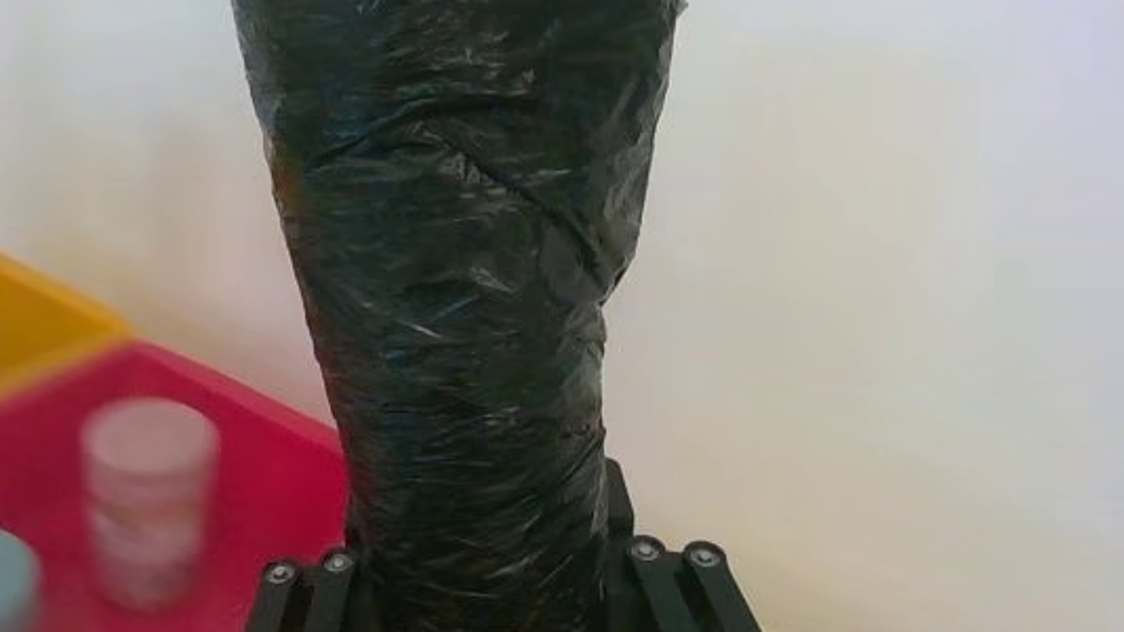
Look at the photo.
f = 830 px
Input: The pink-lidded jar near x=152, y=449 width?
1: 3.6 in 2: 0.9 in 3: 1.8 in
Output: 3
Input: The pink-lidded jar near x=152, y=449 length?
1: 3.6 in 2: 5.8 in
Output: 1
